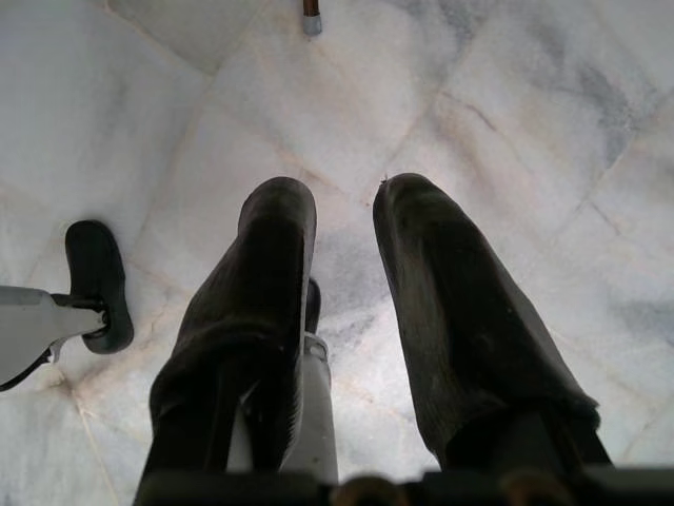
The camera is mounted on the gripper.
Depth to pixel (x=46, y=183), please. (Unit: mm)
591 millimetres

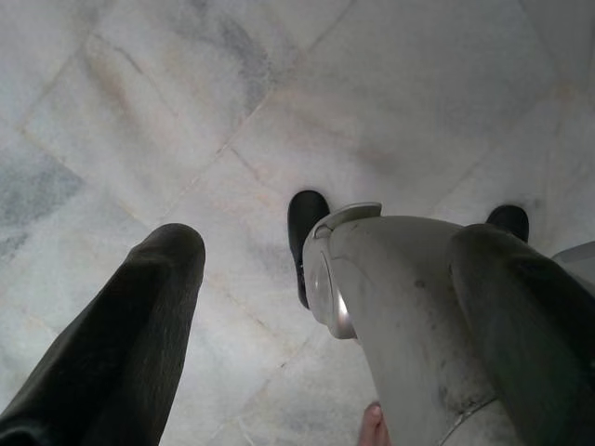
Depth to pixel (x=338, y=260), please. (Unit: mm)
214 millimetres

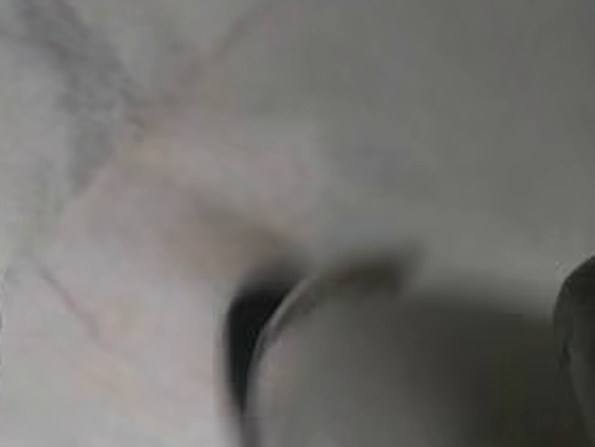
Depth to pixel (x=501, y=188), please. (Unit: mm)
615 millimetres

